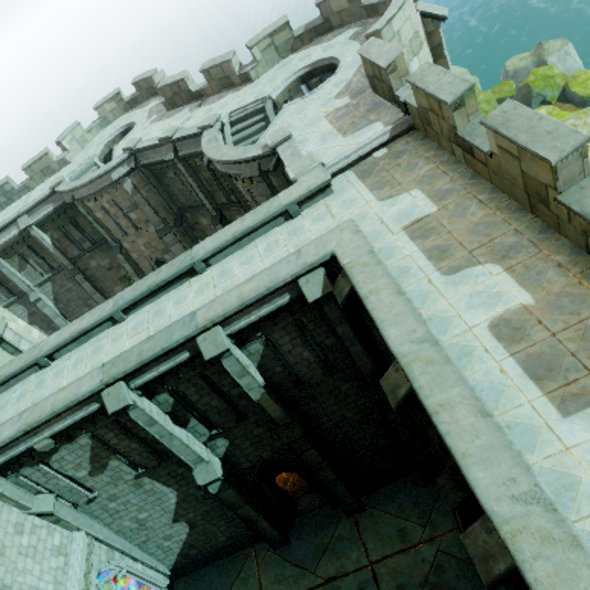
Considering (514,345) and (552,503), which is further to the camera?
(514,345)

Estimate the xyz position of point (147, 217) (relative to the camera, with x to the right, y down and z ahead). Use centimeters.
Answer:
(-916, -472, 2949)

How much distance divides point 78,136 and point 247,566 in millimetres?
29807

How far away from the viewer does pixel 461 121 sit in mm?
12171

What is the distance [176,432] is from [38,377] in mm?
5478

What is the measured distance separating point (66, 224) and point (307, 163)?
22.5 metres

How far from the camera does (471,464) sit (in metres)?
7.11

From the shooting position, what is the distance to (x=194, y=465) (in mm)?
15527

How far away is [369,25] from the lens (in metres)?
22.3

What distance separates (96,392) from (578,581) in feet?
37.4

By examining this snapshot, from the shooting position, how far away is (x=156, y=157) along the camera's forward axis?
88.1 ft

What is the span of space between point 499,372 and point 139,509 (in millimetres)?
13958

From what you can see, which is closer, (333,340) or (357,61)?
(333,340)

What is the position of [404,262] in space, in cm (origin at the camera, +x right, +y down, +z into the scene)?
(244, -70, 1153)

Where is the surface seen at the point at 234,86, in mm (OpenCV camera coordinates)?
(-3265, -10630, 25614)

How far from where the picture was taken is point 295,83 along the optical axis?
23.0m

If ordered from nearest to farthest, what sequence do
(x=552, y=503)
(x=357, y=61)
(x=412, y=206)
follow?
(x=552, y=503) < (x=412, y=206) < (x=357, y=61)

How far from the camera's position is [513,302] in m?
9.47

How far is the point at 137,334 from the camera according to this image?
1472 cm

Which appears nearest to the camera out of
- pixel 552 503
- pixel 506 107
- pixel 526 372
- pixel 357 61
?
pixel 552 503

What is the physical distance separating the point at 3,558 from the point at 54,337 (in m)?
6.95

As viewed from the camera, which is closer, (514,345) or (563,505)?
(563,505)

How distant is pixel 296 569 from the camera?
17531 millimetres
